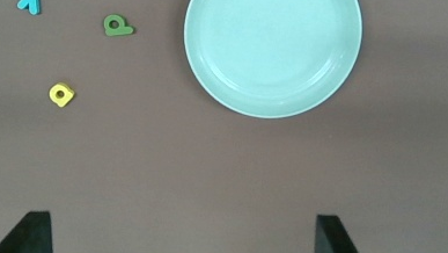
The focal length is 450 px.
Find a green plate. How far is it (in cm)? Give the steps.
Pixel: (273, 30)
Edge pixels: (184, 30), (362, 30)
Size in the image = 362 - 184 = 178 px
Actual size ≈ 19.8 cm
Distance from the camera = focal length * actual size / size in the image = 450 * 19.8 / 178 = 50.1 cm
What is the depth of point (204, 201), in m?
0.585
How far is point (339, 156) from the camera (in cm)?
56.6
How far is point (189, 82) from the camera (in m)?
0.543
